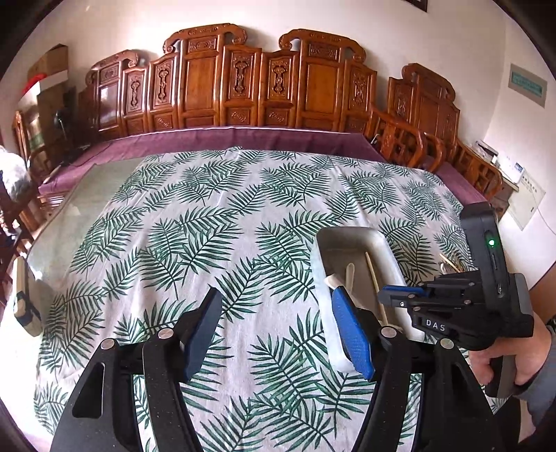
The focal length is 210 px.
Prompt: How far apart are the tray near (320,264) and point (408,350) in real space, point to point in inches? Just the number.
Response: 8.2

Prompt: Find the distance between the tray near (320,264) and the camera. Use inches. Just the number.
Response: 10.8

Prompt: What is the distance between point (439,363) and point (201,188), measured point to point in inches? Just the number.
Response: 19.3

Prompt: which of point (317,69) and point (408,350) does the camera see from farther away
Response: point (317,69)

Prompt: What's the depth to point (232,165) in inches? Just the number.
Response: 21.0

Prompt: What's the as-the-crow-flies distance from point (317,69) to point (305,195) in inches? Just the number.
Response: 38.9

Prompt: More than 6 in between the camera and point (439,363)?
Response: no

